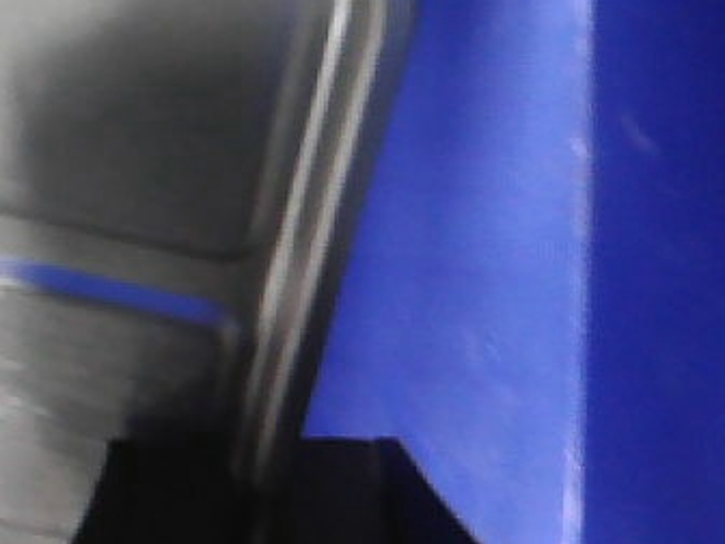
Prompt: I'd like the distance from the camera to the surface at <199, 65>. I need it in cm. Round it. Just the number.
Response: 10

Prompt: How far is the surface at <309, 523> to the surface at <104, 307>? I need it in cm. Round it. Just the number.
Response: 3

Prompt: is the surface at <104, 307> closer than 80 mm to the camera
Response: nope

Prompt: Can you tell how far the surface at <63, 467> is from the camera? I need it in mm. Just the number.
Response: 113

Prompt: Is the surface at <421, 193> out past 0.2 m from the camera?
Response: yep

